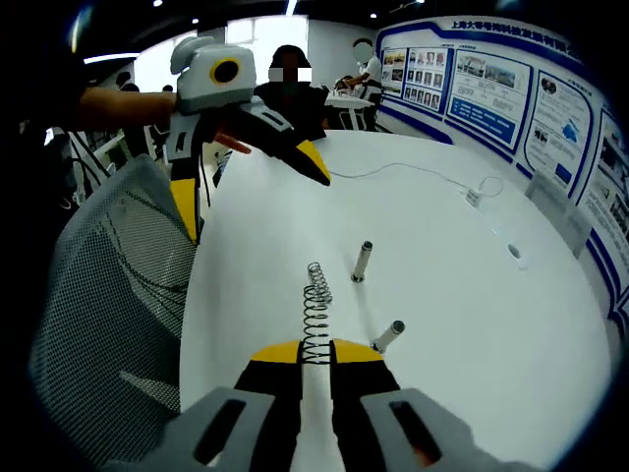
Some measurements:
Question: what is distance of the held spring near x=314, y=329 to the camera
Give it in cm.
Answer: 20.4 cm

Question: Please tell me whether the surface at x=244, y=243 or the surface at x=436, y=310 is farther from the camera.
Answer: the surface at x=244, y=243

Question: Check: the surface at x=173, y=333 nearer than 38 cm to camera? Write 1 for yes and 0 for no.
Answer: 1

Question: Which is the closer of the two, the surface at x=431, y=174 or the surface at x=328, y=405?
Answer: the surface at x=328, y=405

